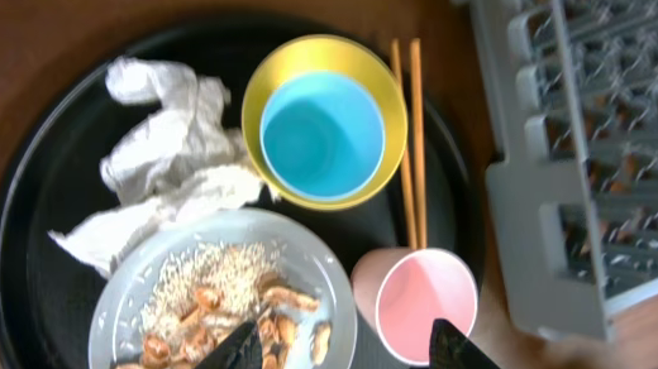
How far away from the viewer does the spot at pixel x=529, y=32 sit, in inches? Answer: 12.7
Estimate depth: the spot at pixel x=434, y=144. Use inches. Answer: 14.2
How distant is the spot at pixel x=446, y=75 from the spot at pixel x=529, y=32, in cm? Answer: 7.7
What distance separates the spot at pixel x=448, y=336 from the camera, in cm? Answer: 7.9
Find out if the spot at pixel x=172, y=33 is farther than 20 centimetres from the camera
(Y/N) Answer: Y
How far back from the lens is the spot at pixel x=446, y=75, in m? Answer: 0.374
